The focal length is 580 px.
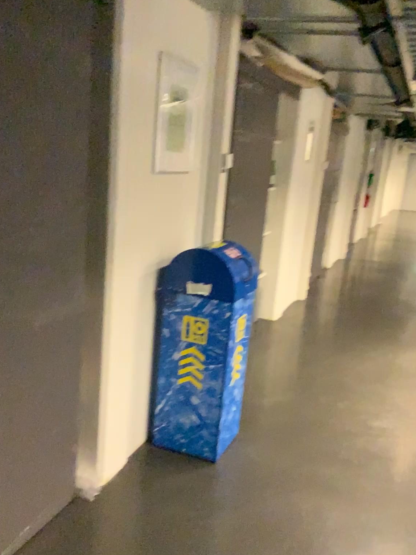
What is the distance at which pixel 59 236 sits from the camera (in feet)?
7.19

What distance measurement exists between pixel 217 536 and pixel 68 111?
1.77 meters

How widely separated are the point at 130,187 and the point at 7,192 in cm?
78

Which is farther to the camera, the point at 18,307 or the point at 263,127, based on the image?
the point at 263,127

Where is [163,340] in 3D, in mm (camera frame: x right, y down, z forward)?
(-224, 312, 2881)

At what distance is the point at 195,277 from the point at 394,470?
1475 mm

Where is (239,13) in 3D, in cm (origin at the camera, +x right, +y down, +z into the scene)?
(15, -125, 279)

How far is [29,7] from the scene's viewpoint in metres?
1.81

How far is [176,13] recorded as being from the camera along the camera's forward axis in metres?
2.73

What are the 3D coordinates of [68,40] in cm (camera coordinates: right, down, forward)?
(-48, -81, 203)

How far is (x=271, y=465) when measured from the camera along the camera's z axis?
2972 mm

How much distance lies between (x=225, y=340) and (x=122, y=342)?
50 centimetres

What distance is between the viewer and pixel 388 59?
3.30 meters

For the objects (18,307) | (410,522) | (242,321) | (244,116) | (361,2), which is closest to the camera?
(18,307)

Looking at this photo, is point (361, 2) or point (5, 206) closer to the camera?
point (5, 206)

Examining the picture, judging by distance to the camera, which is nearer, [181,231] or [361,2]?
[361,2]

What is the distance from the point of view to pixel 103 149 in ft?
7.77

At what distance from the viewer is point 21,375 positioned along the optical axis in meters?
2.06

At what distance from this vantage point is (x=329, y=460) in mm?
3074

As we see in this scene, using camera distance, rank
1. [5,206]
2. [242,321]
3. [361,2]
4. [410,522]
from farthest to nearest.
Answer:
[242,321] > [410,522] > [361,2] > [5,206]

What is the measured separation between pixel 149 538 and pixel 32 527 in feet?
1.53

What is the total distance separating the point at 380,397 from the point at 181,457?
1.69 metres

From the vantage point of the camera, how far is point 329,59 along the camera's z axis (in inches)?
139
